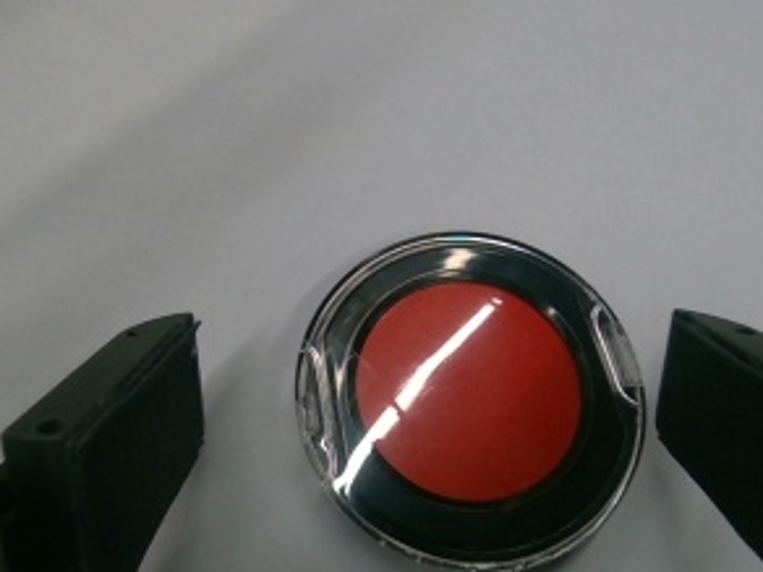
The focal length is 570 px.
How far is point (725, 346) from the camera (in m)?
0.08
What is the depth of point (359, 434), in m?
0.10
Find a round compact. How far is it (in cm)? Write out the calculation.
Location: (474, 393)
Endpoints: (346, 278), (597, 529)
Apparent size = √((597 − 346)² + (529 − 278)²) = 355 px
Physical size ≈ 6.3 cm
Depth = focal length × physical size ÷ apparent size = 570 × 6.3 ÷ 355 = 10.1 cm
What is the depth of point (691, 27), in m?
0.15
